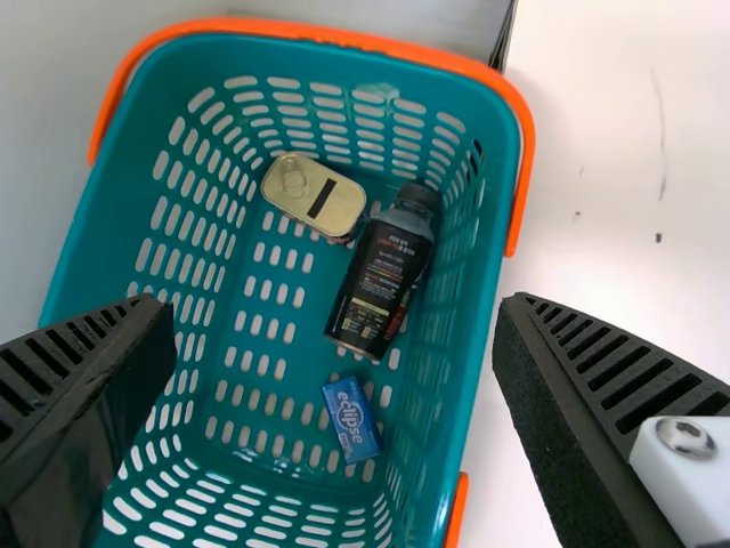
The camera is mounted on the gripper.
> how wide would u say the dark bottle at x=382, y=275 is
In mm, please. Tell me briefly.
From the image, the width of the dark bottle at x=382, y=275 is estimated at 63 mm.
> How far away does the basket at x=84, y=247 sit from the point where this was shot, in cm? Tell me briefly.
From where the picture was taken, the basket at x=84, y=247 is about 27.4 cm away.
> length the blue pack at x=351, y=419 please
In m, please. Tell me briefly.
The longest measurement of the blue pack at x=351, y=419 is around 0.075 m.
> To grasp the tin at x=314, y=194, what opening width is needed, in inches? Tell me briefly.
The real width of the tin at x=314, y=194 is roughly 2.3 in.
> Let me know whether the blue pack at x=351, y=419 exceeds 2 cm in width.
Yes.
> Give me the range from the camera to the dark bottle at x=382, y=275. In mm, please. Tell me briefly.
Along the camera's viewing axis, the dark bottle at x=382, y=275 is 392 mm out.
